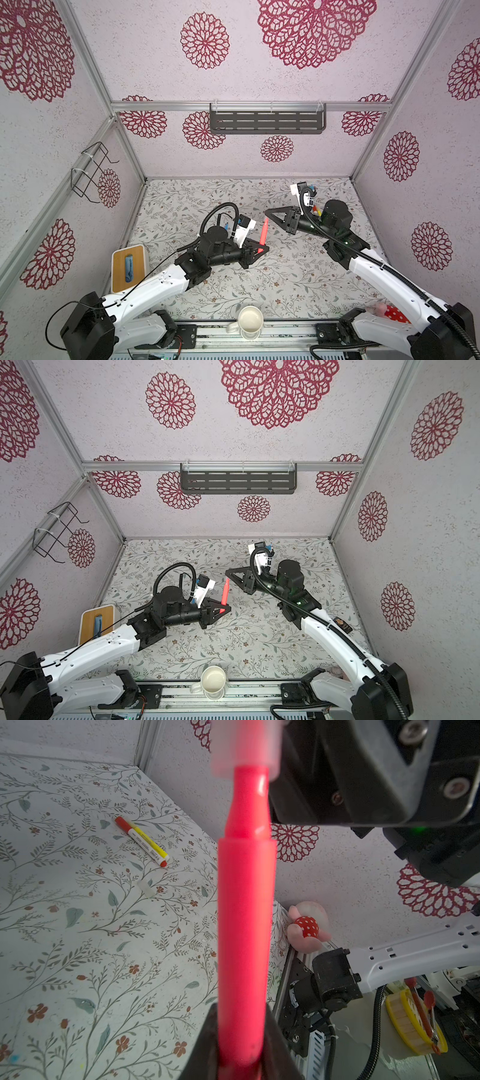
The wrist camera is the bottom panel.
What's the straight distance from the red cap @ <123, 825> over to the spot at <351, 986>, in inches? ~21.5 inches
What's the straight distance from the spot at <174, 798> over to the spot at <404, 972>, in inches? ~30.7 inches
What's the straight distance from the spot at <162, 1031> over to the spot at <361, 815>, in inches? ~12.7 inches
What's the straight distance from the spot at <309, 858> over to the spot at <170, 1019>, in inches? ~21.1 inches
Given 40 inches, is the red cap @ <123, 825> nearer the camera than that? yes
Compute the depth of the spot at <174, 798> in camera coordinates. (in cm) ~71.9 centimeters
